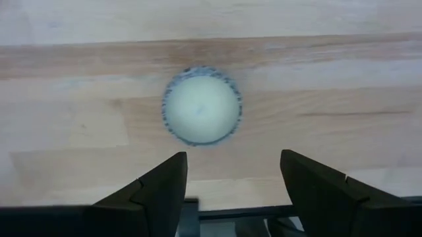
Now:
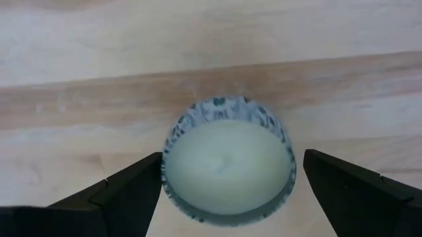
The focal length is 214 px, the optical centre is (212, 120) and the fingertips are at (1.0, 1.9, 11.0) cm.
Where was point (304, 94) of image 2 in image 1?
[261, 59]
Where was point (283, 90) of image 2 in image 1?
[248, 56]
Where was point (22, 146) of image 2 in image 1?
[62, 91]
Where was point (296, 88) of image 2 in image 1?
[256, 55]
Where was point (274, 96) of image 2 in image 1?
[242, 60]
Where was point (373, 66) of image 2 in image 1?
[303, 43]
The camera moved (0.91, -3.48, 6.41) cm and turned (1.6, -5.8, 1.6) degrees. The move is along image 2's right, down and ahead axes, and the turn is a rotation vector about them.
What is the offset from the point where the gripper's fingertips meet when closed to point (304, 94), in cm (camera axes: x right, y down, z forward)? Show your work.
In image 1: (261, 59)
Lens distortion: small
Corrected for the turn = (261, 59) rotated by (-1.6, 5.8, -1.6) degrees = (282, 62)
Parallax in y = 62 − 94 = -32 px
Pixels from centre = 62 − 120 = -58 px
Depth = (focal length × move down − pixels from centre × move ahead) ÷ parallax = (214 × (-3.48) − (-58) × 6.41) ÷ (-32) = (-744.72 − (-371.78)) ÷ (-32) = -372.94 ÷ (-32) = 11.7 cm
Right of the camera = (x − centre x) × depth ÷ focal length = (304 − 212) × 11.7 ÷ 214 = 5.0 cm
Down from the camera = (y − centre y) × depth ÷ focal length = (94 − 120) × 11.7 ÷ 214 = -1.4 cm
From the fingertips = (right, down, depth) − fingertips = (5.0, -1.4, 11.7) − (1.0, 1.9, 11.0) = (4.0, -3.3, 0.7) cm
Would the fingertips close on that exact spot? no
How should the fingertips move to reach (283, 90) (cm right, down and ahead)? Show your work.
In image 1: (248, 56)
Lens distortion: small
Corrected for the turn = (248, 56) rotated by (-1.6, 5.8, -1.6) degrees = (269, 60)
Parallax in y = 60 − 90 = -30 px
Pixels from centre = 60 − 120 = -60 px
Depth = (focal length × move down − pixels from centre × move ahead) ÷ parallax = (214 × (-3.48) − (-60) × 6.41) ÷ (-30) = (-744.72 − (-384.6)) ÷ (-30) = -360.12 ÷ (-30) = 12.0 cm
Right of the camera = (x − centre x) × depth ÷ focal length = (283 − 212) × 12.0 ÷ 214 = 4.0 cm
Down from the camera = (y − centre y) × depth ÷ focal length = (90 − 120) × 12.0 ÷ 214 = -1.7 cm
From the fingertips = (right, down, depth) − fingertips = (4.0, -1.7, 12.0) − (1.0, 1.9, 11.0) = (3.0, -3.6, 1.0) cm
Would the fingertips close on that exact spot? no
